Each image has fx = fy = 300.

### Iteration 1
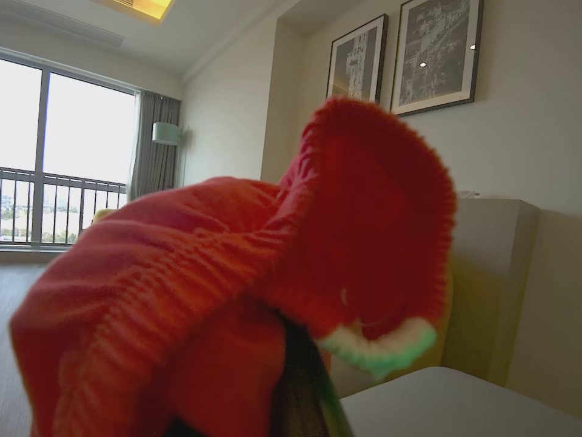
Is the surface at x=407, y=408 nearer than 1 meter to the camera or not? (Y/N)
Y
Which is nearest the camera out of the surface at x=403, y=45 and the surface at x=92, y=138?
Between the surface at x=403, y=45 and the surface at x=92, y=138, the one more in the foreground is the surface at x=403, y=45.
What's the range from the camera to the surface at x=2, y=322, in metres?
The depth at the surface at x=2, y=322 is 1.36 meters.

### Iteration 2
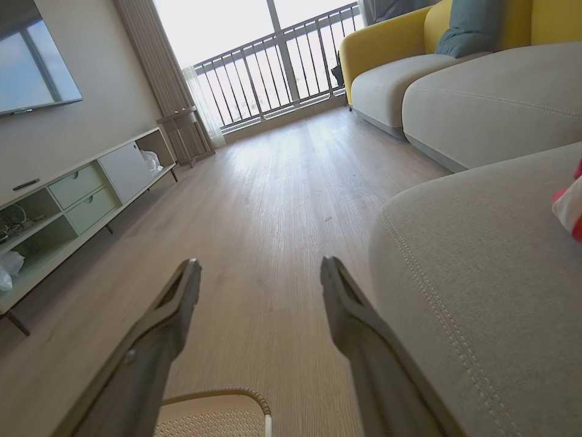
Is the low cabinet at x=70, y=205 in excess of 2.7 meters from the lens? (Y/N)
N
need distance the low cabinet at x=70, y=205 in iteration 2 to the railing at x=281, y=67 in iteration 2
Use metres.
A straight line from the low cabinet at x=70, y=205 in iteration 2 to the railing at x=281, y=67 in iteration 2 would be 2.60 meters long.
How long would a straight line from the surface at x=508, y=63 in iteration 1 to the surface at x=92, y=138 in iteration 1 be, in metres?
The surface at x=92, y=138 in iteration 1 lies at a distance from the surface at x=508, y=63 in iteration 1 of about 3.27 meters.
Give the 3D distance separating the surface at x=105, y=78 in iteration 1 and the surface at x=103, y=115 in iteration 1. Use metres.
The real-world distance between the surface at x=105, y=78 in iteration 1 and the surface at x=103, y=115 in iteration 1 is approximately 0.37 meters.
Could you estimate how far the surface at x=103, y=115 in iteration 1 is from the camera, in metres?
The range from the camera to the surface at x=103, y=115 in iteration 1 is 2.86 meters.
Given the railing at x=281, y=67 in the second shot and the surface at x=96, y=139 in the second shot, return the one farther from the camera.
Out of the railing at x=281, y=67 in the second shot and the surface at x=96, y=139 in the second shot, the one further from the camera is the railing at x=281, y=67 in the second shot.
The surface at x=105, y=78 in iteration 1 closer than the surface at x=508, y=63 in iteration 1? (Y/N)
N
